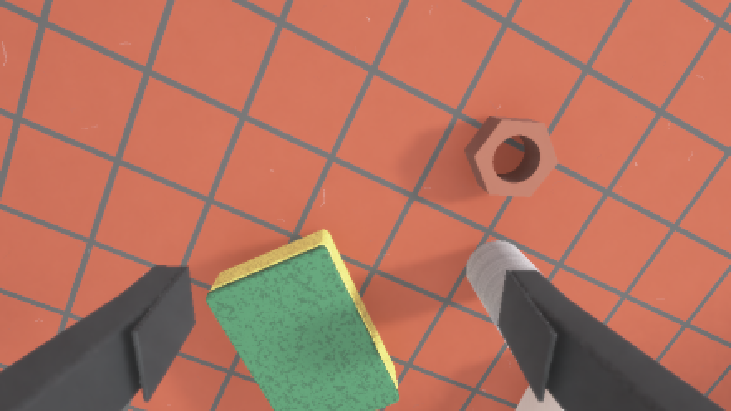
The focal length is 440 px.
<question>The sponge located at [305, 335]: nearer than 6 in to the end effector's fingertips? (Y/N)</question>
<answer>Y.</answer>
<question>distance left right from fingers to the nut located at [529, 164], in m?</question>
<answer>Right by 0.096 m.</answer>
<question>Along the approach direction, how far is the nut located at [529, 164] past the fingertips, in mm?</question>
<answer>Approximately 108 mm.</answer>
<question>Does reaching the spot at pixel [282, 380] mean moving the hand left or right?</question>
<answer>Left.</answer>
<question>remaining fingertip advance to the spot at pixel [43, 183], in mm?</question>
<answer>Approximately 113 mm.</answer>
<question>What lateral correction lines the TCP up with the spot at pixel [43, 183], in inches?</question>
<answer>Left by 6.5 in.</answer>
